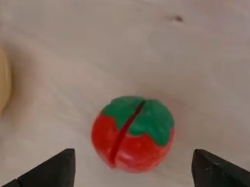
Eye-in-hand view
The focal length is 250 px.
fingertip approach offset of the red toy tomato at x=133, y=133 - 0.017 m
